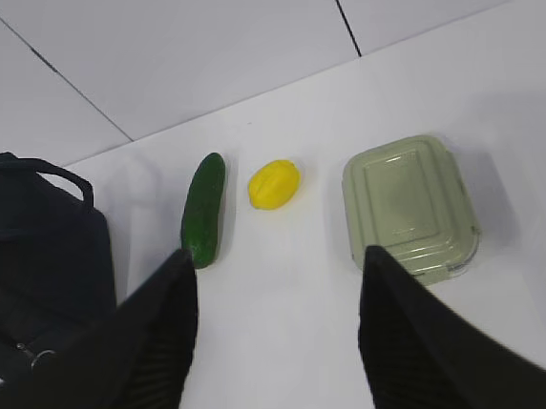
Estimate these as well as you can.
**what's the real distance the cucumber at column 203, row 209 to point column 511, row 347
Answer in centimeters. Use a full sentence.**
The actual distance between the cucumber at column 203, row 209 and point column 511, row 347 is close to 33.8 cm.

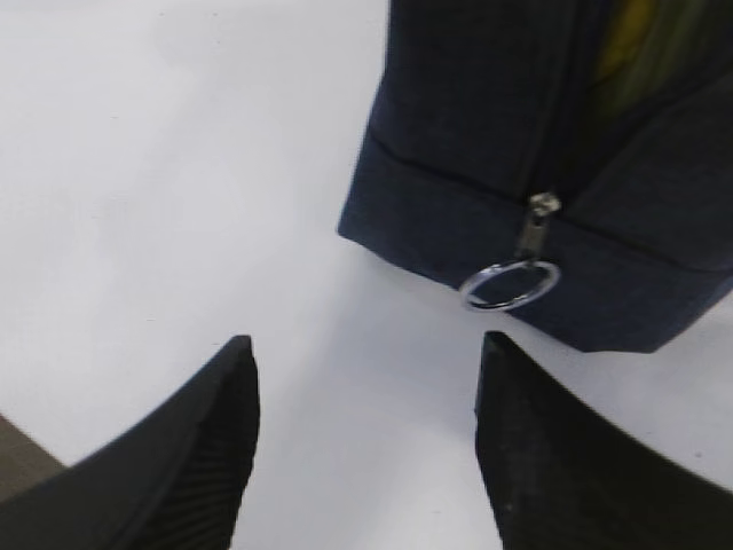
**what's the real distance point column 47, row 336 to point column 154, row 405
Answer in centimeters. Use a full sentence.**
The actual distance between point column 47, row 336 and point column 154, row 405 is close to 6.3 cm.

